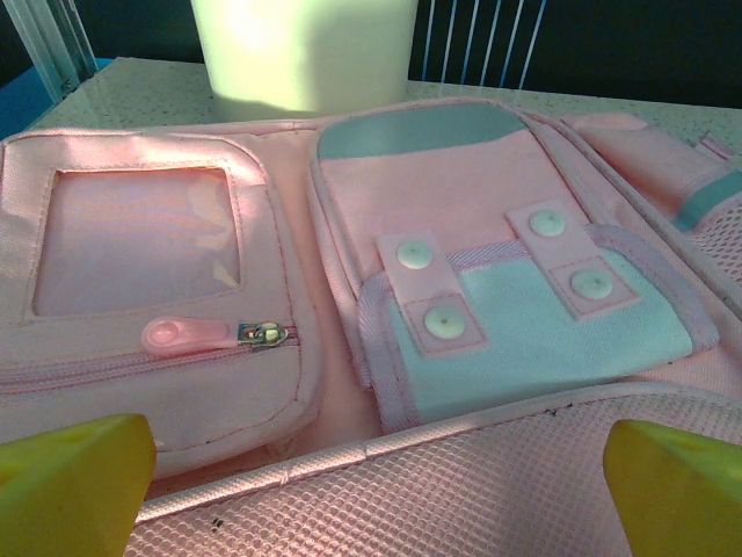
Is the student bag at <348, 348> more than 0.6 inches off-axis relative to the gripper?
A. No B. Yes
B.
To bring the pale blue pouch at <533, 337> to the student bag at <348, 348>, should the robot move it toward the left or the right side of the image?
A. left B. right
A.
